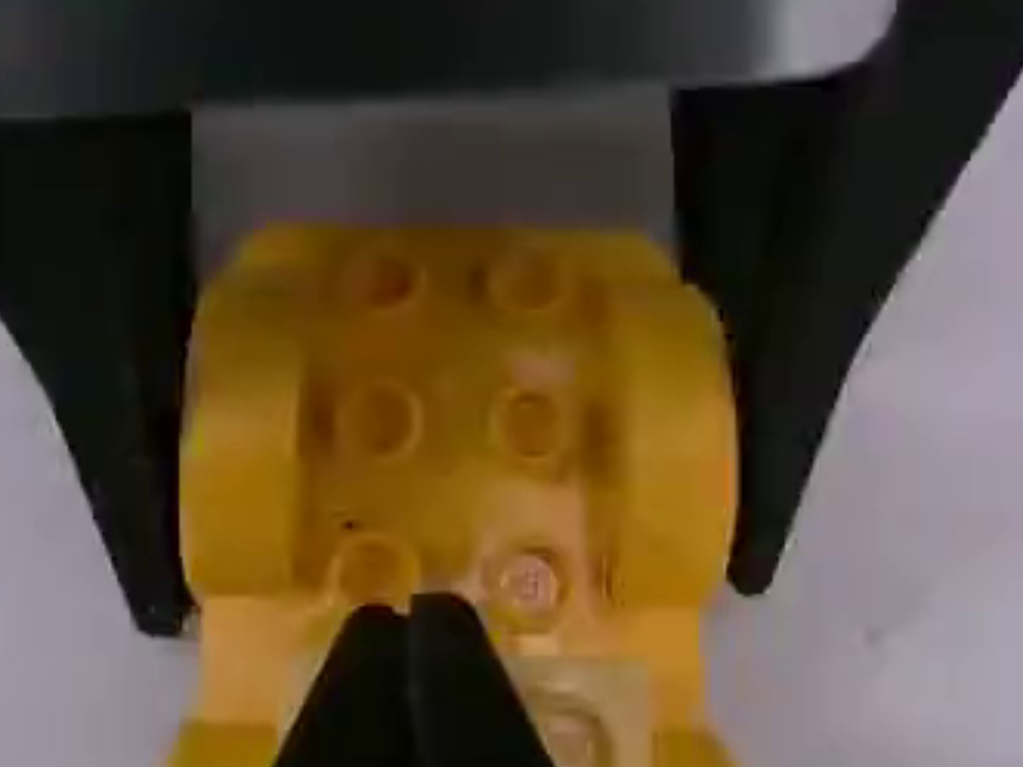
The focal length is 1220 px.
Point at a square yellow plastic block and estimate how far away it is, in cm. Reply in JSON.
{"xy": [480, 412], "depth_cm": 11.8}
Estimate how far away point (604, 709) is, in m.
0.104
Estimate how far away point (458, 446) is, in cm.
11.7
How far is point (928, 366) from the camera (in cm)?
15.6
